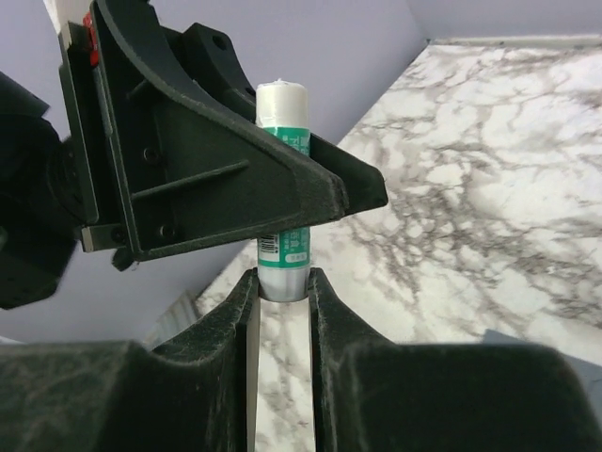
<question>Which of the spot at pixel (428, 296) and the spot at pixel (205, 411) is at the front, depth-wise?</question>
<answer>The spot at pixel (205, 411)</answer>
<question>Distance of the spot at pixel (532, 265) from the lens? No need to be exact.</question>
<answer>395 mm</answer>
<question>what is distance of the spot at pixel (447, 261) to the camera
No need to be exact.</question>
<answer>460 mm</answer>
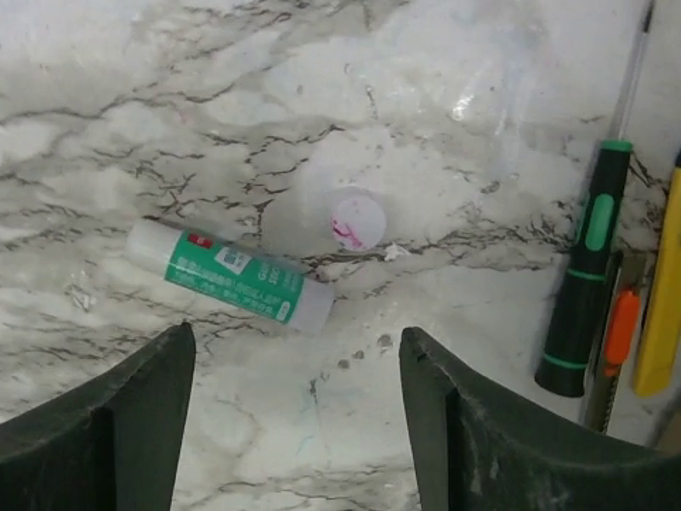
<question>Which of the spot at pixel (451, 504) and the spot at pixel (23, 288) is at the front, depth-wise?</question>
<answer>The spot at pixel (451, 504)</answer>
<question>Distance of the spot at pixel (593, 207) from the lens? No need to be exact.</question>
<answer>210 mm</answer>
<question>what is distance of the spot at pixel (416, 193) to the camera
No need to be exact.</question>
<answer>213 mm</answer>
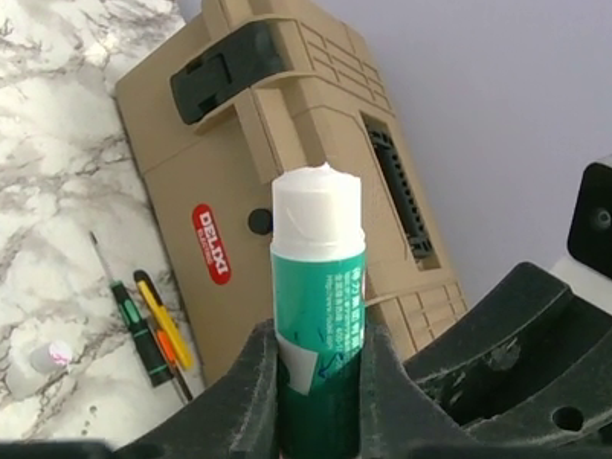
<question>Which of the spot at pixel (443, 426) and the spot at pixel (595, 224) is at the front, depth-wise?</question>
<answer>The spot at pixel (443, 426)</answer>
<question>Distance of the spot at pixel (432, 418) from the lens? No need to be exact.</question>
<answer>85 mm</answer>
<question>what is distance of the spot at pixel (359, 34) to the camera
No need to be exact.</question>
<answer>704 mm</answer>
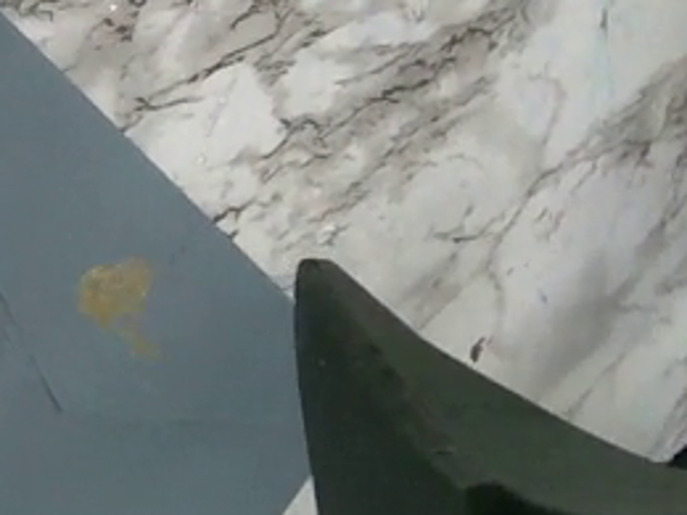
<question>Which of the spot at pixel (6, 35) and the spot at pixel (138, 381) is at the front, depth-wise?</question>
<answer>The spot at pixel (6, 35)</answer>
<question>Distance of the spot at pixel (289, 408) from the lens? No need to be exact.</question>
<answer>321 mm</answer>
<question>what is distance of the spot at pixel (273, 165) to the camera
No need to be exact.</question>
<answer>276 mm</answer>
